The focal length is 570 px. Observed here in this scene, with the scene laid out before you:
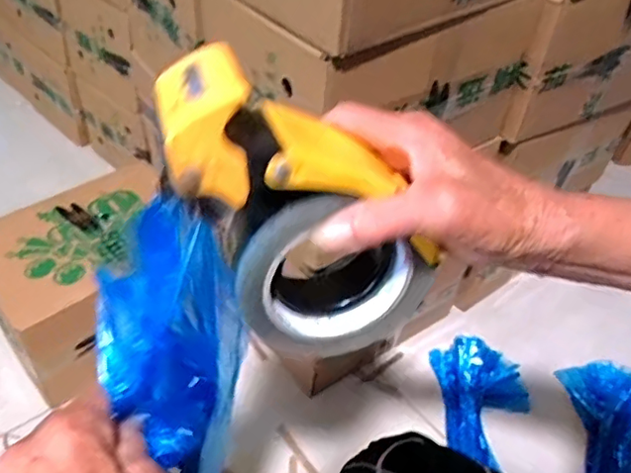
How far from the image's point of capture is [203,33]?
2.045ft

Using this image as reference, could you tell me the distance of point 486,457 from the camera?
78.8 cm

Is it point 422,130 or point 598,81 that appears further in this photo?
point 598,81

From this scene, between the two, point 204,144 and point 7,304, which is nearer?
point 204,144

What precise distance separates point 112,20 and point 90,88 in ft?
0.589

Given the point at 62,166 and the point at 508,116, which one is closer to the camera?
the point at 508,116

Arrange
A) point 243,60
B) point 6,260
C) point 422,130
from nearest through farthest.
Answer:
point 422,130 → point 243,60 → point 6,260

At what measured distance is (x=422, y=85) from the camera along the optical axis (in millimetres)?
573

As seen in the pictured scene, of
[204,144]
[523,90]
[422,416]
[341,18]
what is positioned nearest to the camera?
[204,144]

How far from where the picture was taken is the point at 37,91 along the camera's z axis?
1.239 meters

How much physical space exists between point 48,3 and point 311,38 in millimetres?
777

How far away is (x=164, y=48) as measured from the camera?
715mm

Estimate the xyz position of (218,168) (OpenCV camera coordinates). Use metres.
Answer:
(-0.040, -0.028, 0.237)

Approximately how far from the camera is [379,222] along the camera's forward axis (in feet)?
0.890

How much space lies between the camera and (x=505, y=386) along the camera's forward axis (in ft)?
2.784

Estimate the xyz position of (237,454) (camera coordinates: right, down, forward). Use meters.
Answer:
(-0.103, 0.288, 0.758)

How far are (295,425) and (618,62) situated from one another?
0.643 meters

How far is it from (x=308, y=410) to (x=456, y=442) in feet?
0.686

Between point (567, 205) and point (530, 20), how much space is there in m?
0.400

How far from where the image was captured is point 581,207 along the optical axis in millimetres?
295

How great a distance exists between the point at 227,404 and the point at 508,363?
2.043 ft

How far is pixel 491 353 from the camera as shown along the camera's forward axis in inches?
34.35

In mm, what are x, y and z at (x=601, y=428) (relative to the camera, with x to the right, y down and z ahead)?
(413, 278, 828)
